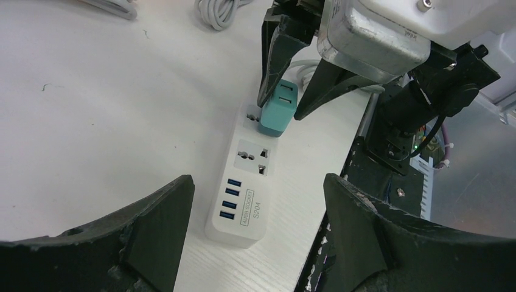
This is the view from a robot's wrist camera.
Prompt: Trimming the image upward from its lower edge, which of the teal plug or the white power strip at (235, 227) is the first to be trimmed off?
Response: the white power strip

Prompt: Going from the top of the image toward the bottom, which do you get to later: the teal plug or the white power strip?
Response: the white power strip

